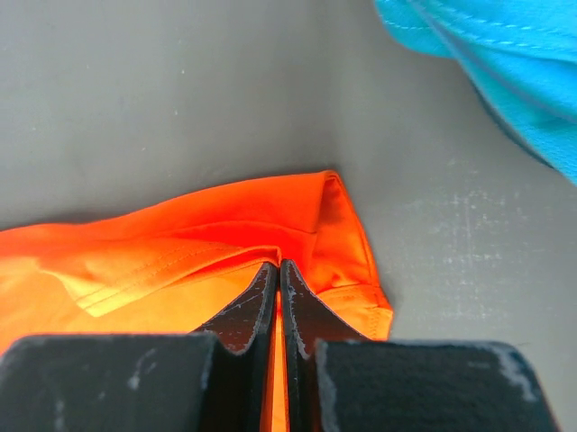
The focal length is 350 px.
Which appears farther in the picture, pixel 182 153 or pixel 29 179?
pixel 29 179

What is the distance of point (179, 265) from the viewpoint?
0.752 ft

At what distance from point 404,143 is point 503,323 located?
5.02 inches

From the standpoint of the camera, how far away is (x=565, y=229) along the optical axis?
0.197 m

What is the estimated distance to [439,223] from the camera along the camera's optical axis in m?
0.216

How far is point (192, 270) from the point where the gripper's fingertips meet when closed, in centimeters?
9.8

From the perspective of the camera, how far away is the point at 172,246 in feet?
0.764

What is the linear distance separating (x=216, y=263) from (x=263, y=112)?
0.336ft

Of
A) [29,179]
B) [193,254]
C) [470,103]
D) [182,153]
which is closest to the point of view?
[470,103]

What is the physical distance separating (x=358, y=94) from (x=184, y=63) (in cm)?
12.0

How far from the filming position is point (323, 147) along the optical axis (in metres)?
0.225

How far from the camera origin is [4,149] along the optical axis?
0.982ft

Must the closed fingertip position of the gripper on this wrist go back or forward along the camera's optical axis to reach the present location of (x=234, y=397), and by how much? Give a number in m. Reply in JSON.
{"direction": "back", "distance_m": 0.105}

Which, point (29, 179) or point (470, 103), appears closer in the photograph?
point (470, 103)

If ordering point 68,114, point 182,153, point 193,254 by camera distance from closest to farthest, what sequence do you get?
1. point 193,254
2. point 182,153
3. point 68,114

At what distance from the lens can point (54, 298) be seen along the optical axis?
1.005 feet

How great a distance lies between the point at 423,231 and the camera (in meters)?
0.219

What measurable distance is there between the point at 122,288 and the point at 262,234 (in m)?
0.109

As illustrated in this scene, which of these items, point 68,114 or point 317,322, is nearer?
point 317,322

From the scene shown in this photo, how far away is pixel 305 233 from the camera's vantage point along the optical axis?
0.710 ft

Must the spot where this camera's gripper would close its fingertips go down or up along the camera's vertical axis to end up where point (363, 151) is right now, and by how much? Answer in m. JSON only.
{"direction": "up", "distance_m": 0.062}

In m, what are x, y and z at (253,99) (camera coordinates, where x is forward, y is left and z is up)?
(0.232, 0.023, 0.079)

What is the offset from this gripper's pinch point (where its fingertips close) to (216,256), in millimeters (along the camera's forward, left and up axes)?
(69, 40, -3)

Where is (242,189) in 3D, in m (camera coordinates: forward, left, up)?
(0.235, 0.031, 0.020)

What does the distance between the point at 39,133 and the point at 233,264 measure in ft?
0.678

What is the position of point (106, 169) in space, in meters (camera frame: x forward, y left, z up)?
(0.274, 0.142, 0.039)

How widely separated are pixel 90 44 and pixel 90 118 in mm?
53
